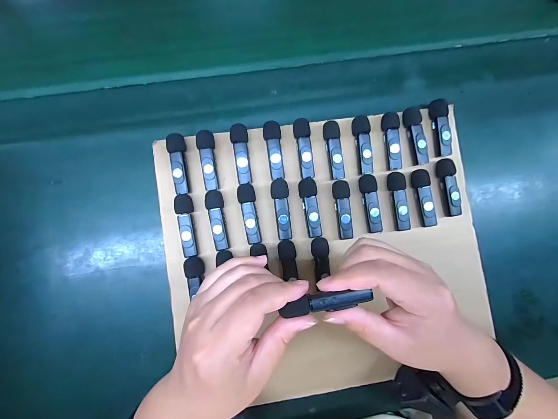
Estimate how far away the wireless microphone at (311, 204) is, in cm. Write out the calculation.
Edges: (306, 178), (314, 238)
Physical size across the line of sight ≈ 6.7 cm
Size in the image = √((314 - 306)² + (238 - 178)²) = 61 px
Focal length ≈ 270 px
Depth = focal length × physical size / size in the image = 270 × 6.7 / 61 = 29.7 cm
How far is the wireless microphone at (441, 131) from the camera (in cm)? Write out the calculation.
Edges: (437, 99), (443, 156)
Physical size across the line of sight ≈ 6.7 cm
Size in the image = √((443 - 437)² + (156 - 99)²) = 57 px
Depth = focal length × physical size / size in the image = 270 × 6.7 / 57 = 31.7 cm
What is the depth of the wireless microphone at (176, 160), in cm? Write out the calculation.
Edges: (173, 133), (185, 193)
Physical size across the line of sight ≈ 6.6 cm
Size in the image = √((185 - 173)² + (193 - 133)²) = 61 px
Depth = focal length × physical size / size in the image = 270 × 6.6 / 61 = 29.2 cm
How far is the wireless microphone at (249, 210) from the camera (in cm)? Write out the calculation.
Edges: (244, 183), (256, 243)
Physical size across the line of sight ≈ 6.7 cm
Size in the image = √((256 - 244)² + (243 - 183)²) = 61 px
Depth = focal length × physical size / size in the image = 270 × 6.7 / 61 = 29.7 cm
